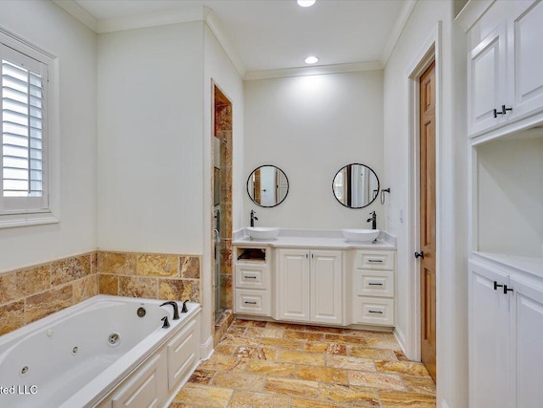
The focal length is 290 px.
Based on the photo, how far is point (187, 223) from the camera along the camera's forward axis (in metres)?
2.44

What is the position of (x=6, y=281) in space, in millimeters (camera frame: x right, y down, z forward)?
(-1708, 497, 1768)

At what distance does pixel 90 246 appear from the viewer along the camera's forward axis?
8.20 feet

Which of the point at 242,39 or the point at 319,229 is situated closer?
the point at 242,39

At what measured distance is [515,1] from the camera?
3.98 feet

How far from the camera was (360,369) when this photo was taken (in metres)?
2.35

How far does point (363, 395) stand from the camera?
6.70 ft

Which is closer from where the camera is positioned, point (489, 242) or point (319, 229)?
point (489, 242)

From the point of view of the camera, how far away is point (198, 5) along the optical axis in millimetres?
2329

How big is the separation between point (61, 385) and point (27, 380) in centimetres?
21

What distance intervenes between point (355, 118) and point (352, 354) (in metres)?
2.60

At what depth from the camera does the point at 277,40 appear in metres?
2.90

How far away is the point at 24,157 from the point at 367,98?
3.43 metres

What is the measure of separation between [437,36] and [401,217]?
4.86ft

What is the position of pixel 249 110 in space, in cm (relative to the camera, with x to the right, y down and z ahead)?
(-29, -123, 374)

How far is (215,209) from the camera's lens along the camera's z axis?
3085 mm

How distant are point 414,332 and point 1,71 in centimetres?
359

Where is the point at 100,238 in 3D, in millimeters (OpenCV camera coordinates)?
(-1584, 318, 2579)

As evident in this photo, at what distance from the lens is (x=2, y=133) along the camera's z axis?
1.75 m

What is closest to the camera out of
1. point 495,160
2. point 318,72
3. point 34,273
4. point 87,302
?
point 495,160

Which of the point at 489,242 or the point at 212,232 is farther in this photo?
the point at 212,232

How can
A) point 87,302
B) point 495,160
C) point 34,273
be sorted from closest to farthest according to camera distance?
point 495,160, point 34,273, point 87,302

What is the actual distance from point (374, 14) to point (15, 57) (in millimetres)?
2789
